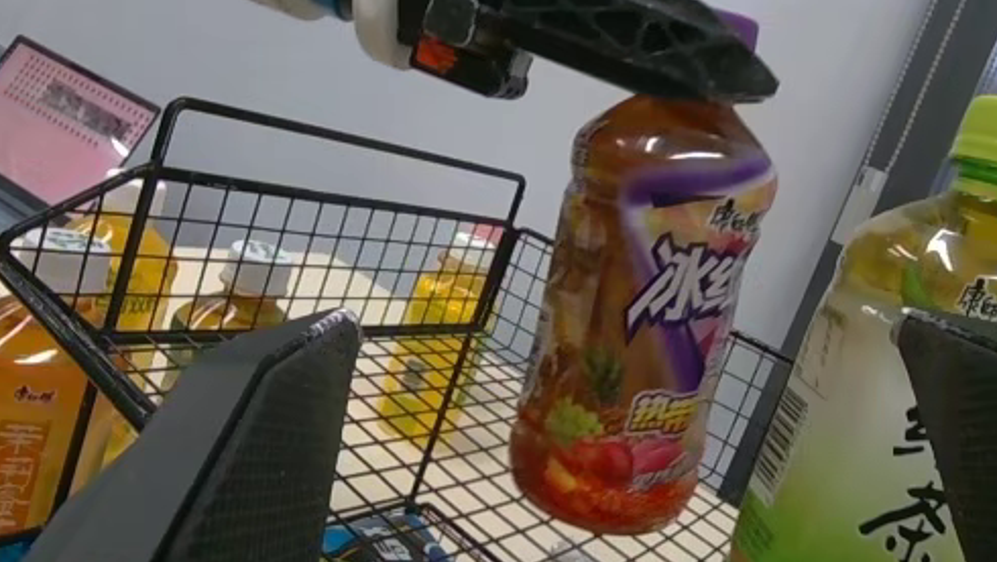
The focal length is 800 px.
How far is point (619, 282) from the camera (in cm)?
20.8
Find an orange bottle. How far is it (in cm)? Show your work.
Pixel: (670, 196)
Edge pixels: (596, 529), (688, 101)
Size in the image = √((688 - 596)² + (529 - 101)²) = 438 px
Physical size ≈ 11.9 cm
Depth = focal length × physical size / size in the image = 800 × 11.9 / 438 = 21.7 cm
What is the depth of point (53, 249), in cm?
22.9
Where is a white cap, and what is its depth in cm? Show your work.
Pixel: (257, 267)
Edge pixels: (228, 262), (290, 275)
Size in the image = √((290 - 228)² + (275 - 262)²) = 63 px
Physical size ≈ 2.8 cm
Depth = focal length × physical size / size in the image = 800 × 2.8 / 63 = 35.6 cm
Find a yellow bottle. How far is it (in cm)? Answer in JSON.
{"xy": [448, 296], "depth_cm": 54.7}
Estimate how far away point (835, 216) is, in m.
0.772
